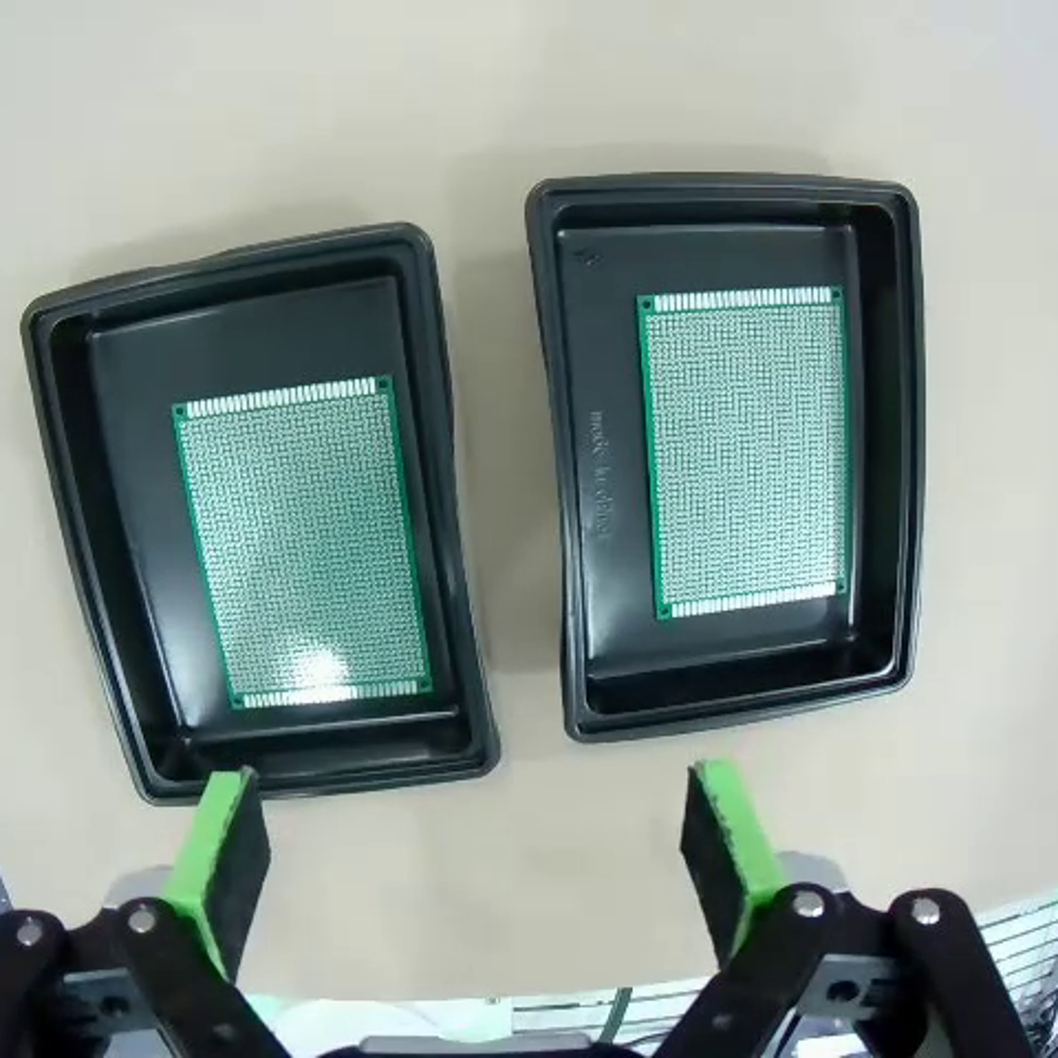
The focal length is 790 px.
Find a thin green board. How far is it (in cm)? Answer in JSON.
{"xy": [294, 472], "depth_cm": 27.6}
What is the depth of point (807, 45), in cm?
23.9
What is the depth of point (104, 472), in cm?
26.4
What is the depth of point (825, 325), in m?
0.27
